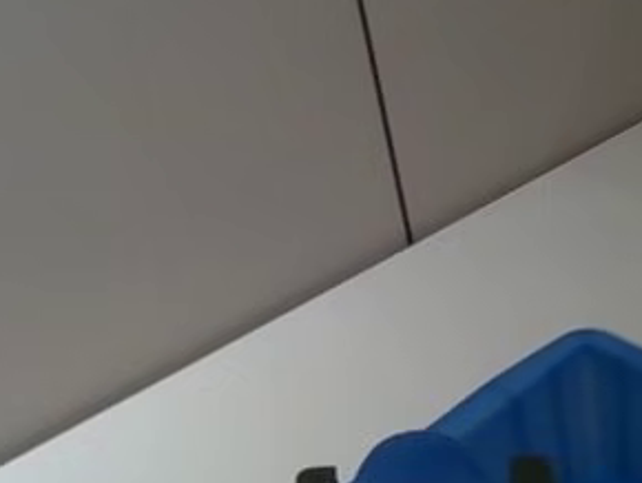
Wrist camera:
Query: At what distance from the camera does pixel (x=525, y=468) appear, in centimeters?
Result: Around 17.1 centimeters
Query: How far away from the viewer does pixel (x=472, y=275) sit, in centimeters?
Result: Around 54.6 centimeters
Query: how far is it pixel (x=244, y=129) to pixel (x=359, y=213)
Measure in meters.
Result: Around 0.105 meters
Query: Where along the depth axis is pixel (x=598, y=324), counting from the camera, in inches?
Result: Around 18.7 inches
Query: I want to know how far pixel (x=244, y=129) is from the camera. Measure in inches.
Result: Around 20.3 inches
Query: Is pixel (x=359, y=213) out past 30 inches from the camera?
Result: No
